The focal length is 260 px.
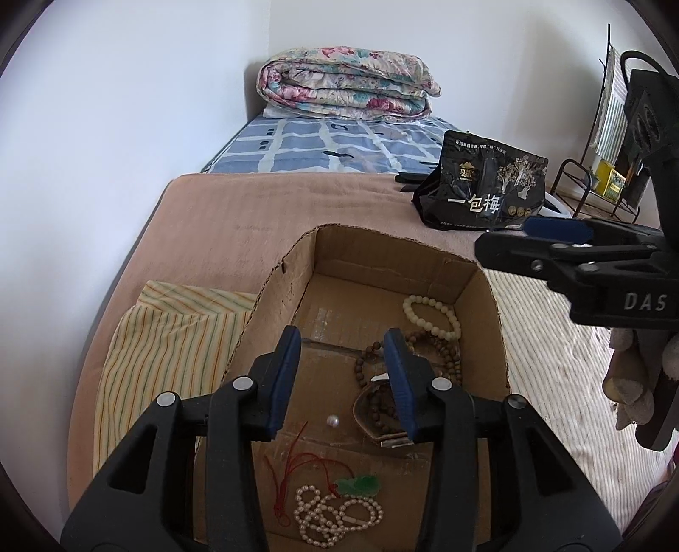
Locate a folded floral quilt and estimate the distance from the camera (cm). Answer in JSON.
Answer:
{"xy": [348, 89], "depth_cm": 86.7}

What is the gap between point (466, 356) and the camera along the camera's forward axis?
0.663 feet

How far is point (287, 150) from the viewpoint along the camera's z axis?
23.89 inches

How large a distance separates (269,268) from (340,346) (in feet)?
0.40

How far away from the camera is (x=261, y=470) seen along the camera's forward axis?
0.13 meters

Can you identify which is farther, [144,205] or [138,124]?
[144,205]

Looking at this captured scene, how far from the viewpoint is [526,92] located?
1.19m

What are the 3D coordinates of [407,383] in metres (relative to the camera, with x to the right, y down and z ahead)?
(0.020, 0.035, 0.071)

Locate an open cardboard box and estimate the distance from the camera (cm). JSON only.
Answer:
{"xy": [382, 263], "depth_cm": 25.1}

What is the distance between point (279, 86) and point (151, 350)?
3.201ft

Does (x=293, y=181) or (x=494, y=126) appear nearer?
(x=293, y=181)

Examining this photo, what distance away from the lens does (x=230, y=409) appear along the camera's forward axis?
60mm

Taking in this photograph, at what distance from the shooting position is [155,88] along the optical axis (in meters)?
0.27

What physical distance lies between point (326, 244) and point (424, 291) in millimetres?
110

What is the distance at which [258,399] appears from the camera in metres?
0.07

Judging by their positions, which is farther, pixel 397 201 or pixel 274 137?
pixel 274 137

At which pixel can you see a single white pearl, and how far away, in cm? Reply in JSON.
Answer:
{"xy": [332, 421], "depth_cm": 16.7}

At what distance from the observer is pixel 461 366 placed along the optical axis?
204 mm

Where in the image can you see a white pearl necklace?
(335, 516)

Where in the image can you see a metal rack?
(588,176)

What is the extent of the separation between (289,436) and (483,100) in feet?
6.36

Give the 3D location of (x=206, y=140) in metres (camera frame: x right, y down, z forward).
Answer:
(-0.333, -0.315, 0.534)
